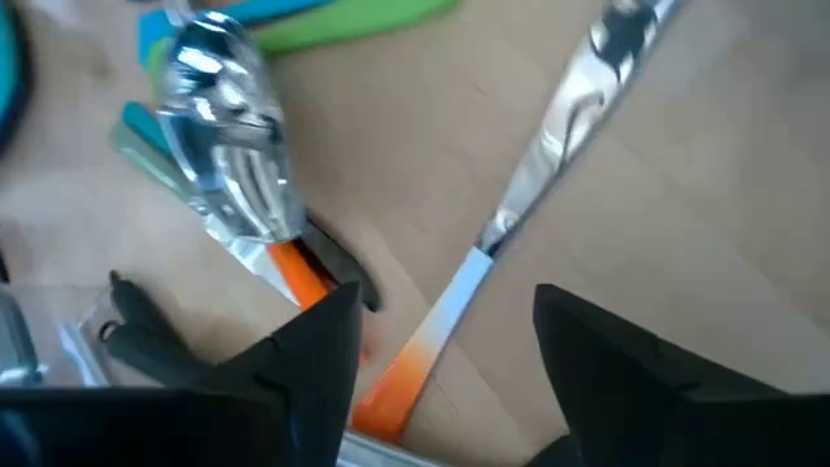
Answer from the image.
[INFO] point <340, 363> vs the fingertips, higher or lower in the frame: Lower.
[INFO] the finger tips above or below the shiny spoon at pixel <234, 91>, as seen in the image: Below.
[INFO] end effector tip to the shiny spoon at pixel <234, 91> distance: 14cm.
